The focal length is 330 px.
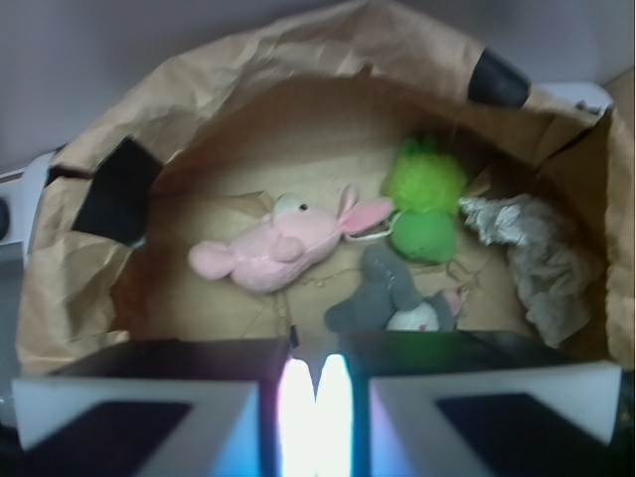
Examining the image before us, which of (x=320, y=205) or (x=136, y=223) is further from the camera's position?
(x=320, y=205)

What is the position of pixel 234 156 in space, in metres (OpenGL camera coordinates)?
(-0.043, 0.054, -0.205)

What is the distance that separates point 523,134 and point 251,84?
118 millimetres

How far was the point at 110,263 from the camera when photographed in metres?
0.123

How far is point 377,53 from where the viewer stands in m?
0.131

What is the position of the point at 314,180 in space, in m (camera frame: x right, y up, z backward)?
(0.008, 0.040, -0.210)

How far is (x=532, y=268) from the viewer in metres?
0.179

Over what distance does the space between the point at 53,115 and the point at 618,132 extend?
284 millimetres

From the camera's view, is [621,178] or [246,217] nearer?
[621,178]

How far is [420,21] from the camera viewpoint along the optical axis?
4.74 inches

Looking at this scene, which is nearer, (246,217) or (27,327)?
(27,327)

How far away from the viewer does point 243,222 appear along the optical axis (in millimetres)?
210

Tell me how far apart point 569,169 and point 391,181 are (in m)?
0.086

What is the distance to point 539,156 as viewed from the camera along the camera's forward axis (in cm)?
14.3

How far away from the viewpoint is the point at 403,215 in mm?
184

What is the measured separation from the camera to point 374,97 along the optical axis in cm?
18.6

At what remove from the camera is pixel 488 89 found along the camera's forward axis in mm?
121

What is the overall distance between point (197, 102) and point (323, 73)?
53 mm

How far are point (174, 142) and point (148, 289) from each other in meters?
0.120

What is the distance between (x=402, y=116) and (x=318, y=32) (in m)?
0.090

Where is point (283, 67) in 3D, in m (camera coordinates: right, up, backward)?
(-0.007, 0.070, -0.128)
